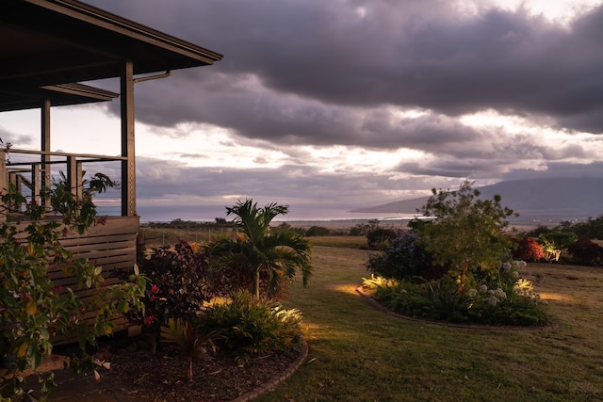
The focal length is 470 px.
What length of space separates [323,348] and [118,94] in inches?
384

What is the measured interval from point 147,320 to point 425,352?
432 cm

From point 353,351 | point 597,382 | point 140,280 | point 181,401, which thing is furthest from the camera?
point 353,351

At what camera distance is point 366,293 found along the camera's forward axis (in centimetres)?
1322

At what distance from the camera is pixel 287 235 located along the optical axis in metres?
8.57

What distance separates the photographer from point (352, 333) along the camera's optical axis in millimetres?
8680

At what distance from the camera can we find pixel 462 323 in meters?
9.67

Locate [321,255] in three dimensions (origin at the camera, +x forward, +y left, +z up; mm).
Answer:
(23953, -1035, -2791)

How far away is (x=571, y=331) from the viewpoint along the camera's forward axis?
30.0ft

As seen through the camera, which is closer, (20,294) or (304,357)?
(20,294)

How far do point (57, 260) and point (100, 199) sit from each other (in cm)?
412

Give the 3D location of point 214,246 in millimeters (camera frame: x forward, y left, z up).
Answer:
(9078, 1687, -875)

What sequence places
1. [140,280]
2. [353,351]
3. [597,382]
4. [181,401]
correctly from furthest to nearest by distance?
[353,351]
[597,382]
[181,401]
[140,280]

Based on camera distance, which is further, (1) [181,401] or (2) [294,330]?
(2) [294,330]

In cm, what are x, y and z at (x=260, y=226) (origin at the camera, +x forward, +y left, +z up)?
(872, 76, -47)

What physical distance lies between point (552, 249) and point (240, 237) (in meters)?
18.2

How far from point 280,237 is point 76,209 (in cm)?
438

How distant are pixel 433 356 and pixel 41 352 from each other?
5694 millimetres

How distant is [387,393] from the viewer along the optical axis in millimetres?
5824

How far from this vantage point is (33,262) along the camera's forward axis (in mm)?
3592

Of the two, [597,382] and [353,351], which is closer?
[597,382]

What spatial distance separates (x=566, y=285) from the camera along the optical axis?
50.5 feet

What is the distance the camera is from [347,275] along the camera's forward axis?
57.2ft
